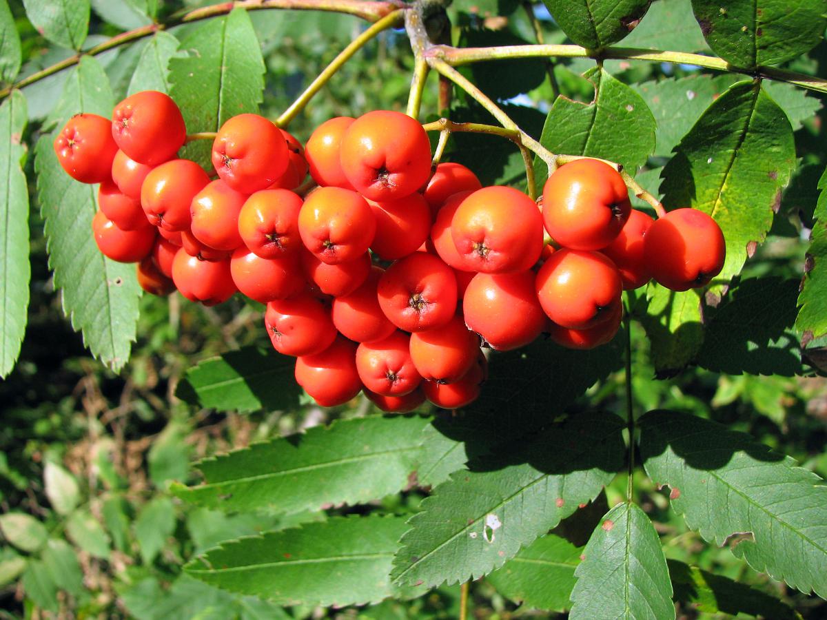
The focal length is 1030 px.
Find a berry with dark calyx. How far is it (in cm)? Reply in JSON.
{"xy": [584, 204], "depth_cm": 10.1}
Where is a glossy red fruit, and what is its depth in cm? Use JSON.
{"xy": [497, 231], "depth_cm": 10.0}
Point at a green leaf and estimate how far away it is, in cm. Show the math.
Location: (74, 240)
Endpoints: (69, 74), (104, 361)
Size in the image = √((104 - 69)² + (361 - 74)²) = 289 px
Physical size ≈ 3.9 cm
Depth = focal length × physical size / size in the image = 1030 × 3.9 / 289 = 13.9 cm
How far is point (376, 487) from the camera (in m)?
0.15
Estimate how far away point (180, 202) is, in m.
0.11
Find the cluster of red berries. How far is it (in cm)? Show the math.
Location: (377, 245)
Endpoints: (65, 166), (699, 285)
Size in the image = √((699 - 65)² + (285 - 166)²) = 645 px
Physical size ≈ 6.9 cm
Depth = focal length × physical size / size in the image = 1030 × 6.9 / 645 = 11.0 cm
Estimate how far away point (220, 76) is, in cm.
13.1
